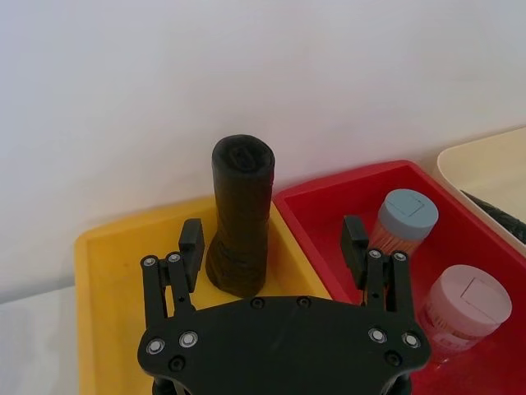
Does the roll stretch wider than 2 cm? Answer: yep
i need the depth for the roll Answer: 23.1 cm
